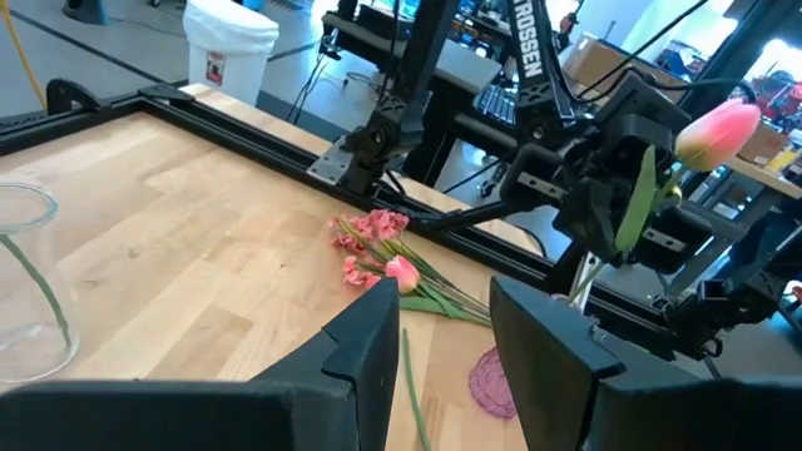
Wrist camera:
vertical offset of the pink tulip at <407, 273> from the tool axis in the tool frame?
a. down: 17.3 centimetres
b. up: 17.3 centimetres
a

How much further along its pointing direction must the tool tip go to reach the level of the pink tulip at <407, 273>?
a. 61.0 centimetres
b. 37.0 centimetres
b

